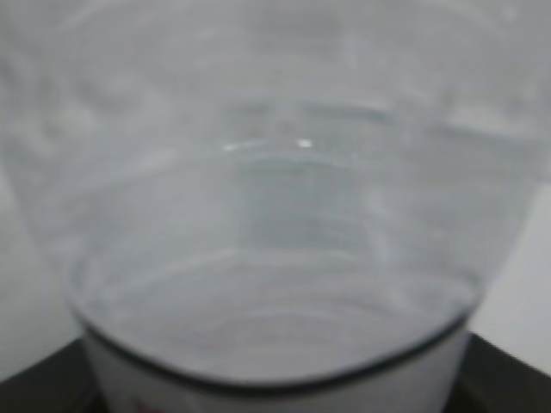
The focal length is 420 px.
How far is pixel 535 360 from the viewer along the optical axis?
9.63 inches

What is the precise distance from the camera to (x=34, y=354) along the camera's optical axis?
23.6cm

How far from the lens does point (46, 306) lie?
0.260 meters

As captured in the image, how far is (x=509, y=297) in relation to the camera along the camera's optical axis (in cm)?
28.1

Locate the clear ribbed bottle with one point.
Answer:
[275,197]

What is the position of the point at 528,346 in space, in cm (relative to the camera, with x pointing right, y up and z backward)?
(14.8, -9.2, -25.2)

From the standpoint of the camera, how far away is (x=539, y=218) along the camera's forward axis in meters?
0.346

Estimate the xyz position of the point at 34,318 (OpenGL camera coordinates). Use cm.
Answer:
(-14.5, -7.6, -25.4)

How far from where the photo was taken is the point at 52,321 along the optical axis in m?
0.253

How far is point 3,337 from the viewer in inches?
9.65

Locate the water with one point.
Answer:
(275, 318)

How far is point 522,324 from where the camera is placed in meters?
0.264
